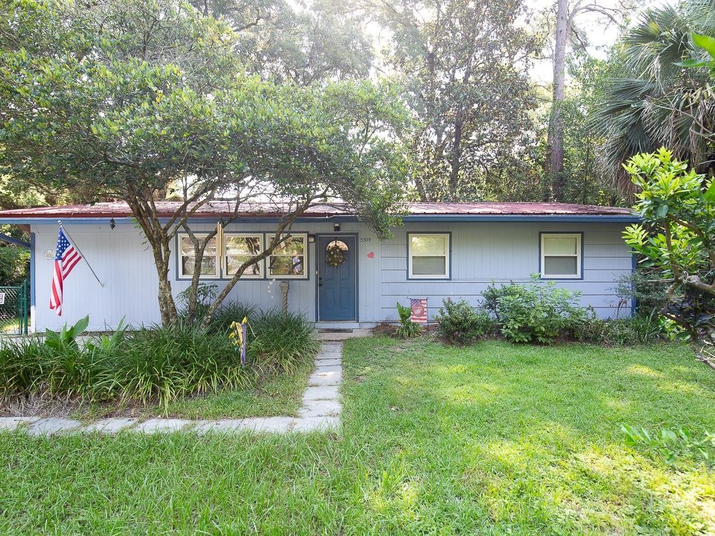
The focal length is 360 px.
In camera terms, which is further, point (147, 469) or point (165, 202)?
point (165, 202)

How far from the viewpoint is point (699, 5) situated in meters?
5.79

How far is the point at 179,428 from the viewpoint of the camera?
3228mm

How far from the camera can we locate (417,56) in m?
14.1

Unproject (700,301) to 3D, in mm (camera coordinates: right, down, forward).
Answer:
(2053, 202, 2179)

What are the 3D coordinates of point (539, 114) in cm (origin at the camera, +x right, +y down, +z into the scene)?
(760, -645, 1506)

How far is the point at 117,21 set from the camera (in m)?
4.45

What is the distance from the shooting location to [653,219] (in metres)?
1.83

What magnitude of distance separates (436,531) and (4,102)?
5403 millimetres

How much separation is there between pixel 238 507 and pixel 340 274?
6.12 metres

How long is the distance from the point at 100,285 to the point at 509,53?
1497 cm

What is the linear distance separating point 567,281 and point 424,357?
4.63 meters

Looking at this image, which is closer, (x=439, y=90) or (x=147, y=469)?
(x=147, y=469)

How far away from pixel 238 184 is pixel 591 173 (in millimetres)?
12845

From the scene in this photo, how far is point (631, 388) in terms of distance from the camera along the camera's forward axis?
13.8 ft

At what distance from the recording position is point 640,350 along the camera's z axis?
6016 millimetres

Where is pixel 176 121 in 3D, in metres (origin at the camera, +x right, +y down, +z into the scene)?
(-1.97, -1.59, 3.83)

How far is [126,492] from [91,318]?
6.89 m

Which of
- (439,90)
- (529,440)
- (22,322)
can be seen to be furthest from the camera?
(439,90)

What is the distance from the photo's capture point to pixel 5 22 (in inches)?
152

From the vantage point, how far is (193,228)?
25.6 ft

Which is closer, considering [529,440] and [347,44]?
[529,440]

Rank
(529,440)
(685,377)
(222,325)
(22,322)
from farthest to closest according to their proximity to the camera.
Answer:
(22,322)
(222,325)
(685,377)
(529,440)
